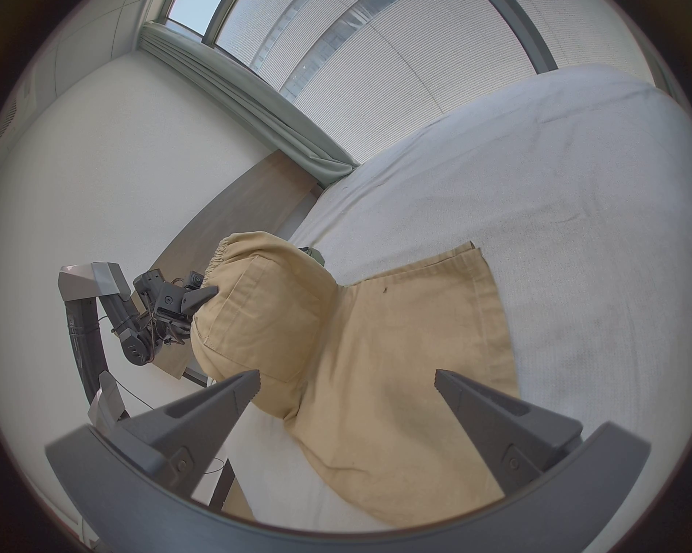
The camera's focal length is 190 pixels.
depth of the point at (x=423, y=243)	266 millimeters
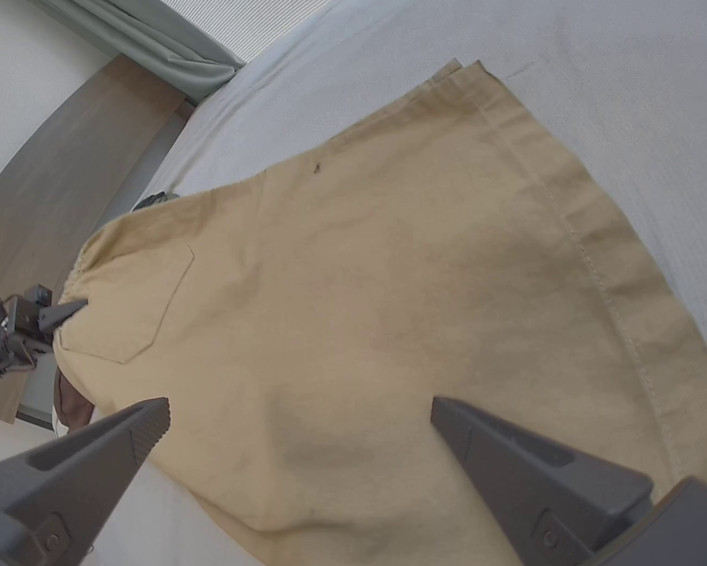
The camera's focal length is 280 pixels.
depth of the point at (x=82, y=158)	645 millimeters
